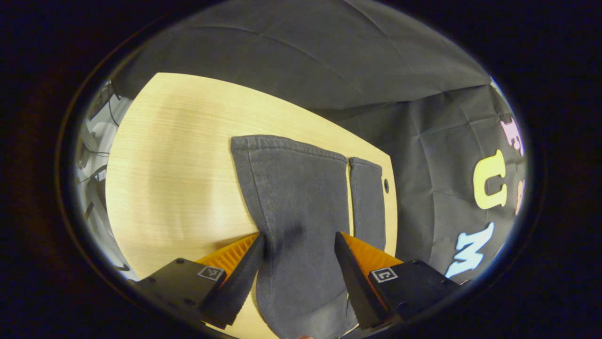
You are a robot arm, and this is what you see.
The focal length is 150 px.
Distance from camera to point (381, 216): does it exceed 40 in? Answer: no
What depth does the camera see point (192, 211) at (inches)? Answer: approx. 5.4 in
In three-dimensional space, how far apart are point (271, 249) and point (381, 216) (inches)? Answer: approx. 17.3 in
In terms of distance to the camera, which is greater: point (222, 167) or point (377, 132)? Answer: point (377, 132)
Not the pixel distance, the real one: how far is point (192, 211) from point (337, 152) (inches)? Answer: approx. 12.7 in
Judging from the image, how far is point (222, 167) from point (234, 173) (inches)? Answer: approx. 0.8 in
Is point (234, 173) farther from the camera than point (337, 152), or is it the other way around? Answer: point (337, 152)
